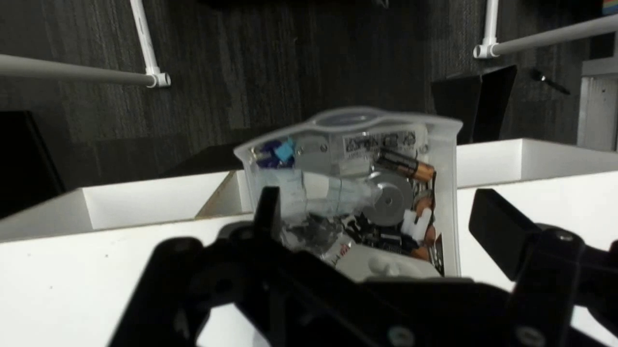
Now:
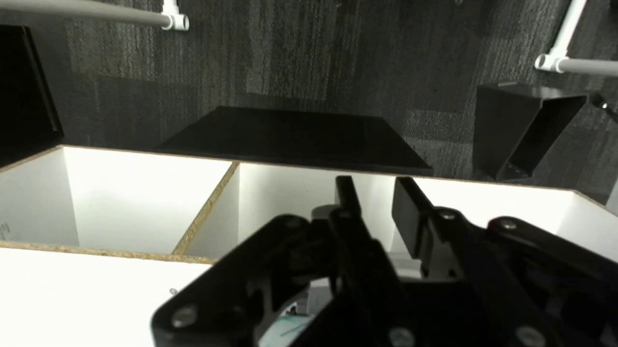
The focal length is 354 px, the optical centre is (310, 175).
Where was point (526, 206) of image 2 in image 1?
[486, 158]
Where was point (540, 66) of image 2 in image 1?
[478, 55]
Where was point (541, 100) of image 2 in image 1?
[480, 76]
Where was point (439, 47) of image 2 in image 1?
[389, 57]
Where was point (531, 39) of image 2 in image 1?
[464, 35]
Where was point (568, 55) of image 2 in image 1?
[497, 41]
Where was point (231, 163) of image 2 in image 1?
[228, 172]
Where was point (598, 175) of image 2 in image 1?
[558, 139]
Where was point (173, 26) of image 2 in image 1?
[157, 83]
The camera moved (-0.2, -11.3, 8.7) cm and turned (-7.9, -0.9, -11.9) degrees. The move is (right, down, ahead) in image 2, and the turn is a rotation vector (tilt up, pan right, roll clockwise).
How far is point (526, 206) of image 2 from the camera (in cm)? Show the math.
Match in image 1: (486, 158)
Lens distortion: small
Without the rotation = (486, 158) rotated by (7.9, 0.9, 11.9) degrees = (499, 147)
Shift in y = 147 − 206 = -59 px
Pixels from centre = 147 − 175 = -28 px
Depth = (focal length × move down − pixels from centre × move ahead) / shift = (354 × (-11.3) − (-28) × 8.7) / (-59) = (-4000.2 − (-243.6)) / (-59) = -3756.6 / (-59) = 63.7 cm
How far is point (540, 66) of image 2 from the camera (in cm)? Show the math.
Match in image 1: (478, 55)
Lens distortion: small
Without the rotation = (478, 55) rotated by (7.9, 0.9, 11.9) degrees = (522, 38)
Shift in y = 38 − 66 = -28 px
Pixels from centre = 38 − 175 = -137 px
Depth = (focal length × move down − pixels from centre × move ahead) / shift = (354 × (-11.3) − (-137) × 8.7) / (-28) = (-4000.2 − (-1191.9)) / (-28) = -2808.3 / (-28) = 100.3 cm
